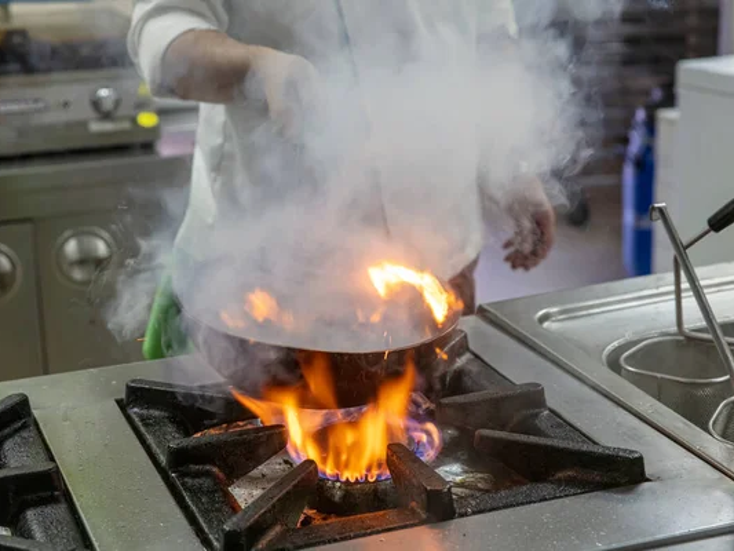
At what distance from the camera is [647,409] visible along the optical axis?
3.89 ft

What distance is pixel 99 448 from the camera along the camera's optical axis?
1.12 m

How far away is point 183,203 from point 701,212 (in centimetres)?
133

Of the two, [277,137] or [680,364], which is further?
[277,137]

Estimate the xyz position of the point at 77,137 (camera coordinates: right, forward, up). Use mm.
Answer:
(-716, 2674, 342)

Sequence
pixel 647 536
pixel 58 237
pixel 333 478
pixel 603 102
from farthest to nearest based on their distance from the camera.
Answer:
pixel 603 102 > pixel 58 237 > pixel 333 478 > pixel 647 536

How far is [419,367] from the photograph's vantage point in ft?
3.61

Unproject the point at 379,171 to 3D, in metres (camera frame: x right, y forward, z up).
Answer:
(0.02, 1.68, 0.16)

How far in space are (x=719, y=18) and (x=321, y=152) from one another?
3504 mm

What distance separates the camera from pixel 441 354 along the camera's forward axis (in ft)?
3.84

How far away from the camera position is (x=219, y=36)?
1.52 m

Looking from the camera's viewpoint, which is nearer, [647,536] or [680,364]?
[647,536]

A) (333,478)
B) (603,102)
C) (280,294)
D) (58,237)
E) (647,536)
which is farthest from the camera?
(603,102)

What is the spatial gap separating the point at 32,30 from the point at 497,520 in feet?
7.04

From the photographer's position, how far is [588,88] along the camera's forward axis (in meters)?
4.34

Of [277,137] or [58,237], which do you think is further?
[58,237]

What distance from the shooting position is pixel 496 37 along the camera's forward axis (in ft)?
6.00

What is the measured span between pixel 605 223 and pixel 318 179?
3.56m

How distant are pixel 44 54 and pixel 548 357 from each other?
1.79m

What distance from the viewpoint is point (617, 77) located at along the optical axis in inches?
191

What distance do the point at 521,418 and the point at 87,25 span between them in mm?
1963

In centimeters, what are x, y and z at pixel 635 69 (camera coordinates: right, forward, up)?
(120, 483, 92)

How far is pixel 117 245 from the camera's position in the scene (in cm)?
260
